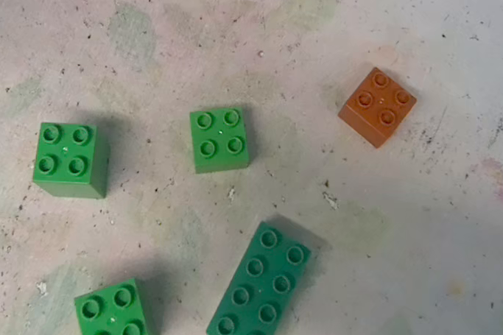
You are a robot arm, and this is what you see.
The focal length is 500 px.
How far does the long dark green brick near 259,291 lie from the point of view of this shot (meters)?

Approximately 0.263 meters.

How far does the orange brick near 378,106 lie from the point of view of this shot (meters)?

Approximately 0.293 meters.

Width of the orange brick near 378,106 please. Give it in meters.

Probably around 0.031 meters.

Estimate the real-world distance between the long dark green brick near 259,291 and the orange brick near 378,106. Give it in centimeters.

It comes to 12.2 centimeters.

